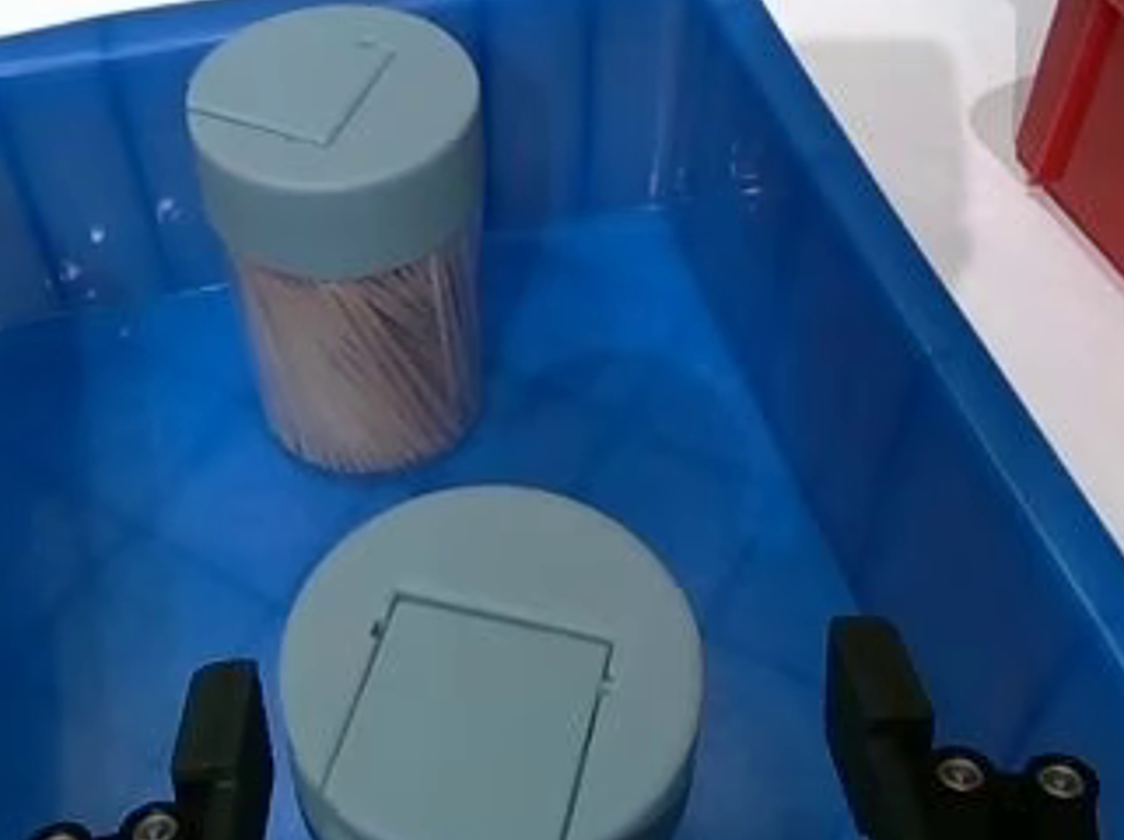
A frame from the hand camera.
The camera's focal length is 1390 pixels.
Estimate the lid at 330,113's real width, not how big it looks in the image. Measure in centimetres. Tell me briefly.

From the image, the width of the lid at 330,113 is estimated at 4.5 cm.

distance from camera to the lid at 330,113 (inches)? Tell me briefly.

The lid at 330,113 sits 8.7 in from the camera.

